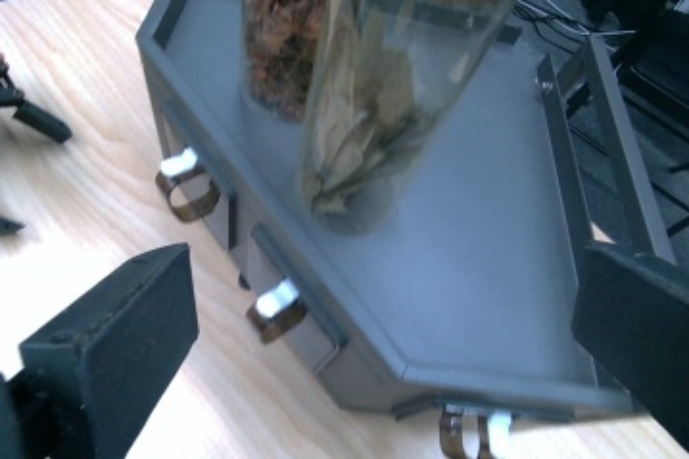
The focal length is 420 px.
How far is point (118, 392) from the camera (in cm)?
6.3
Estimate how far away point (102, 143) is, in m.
0.384
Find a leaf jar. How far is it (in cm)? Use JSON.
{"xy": [403, 47], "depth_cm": 14.7}
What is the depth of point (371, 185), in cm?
20.8
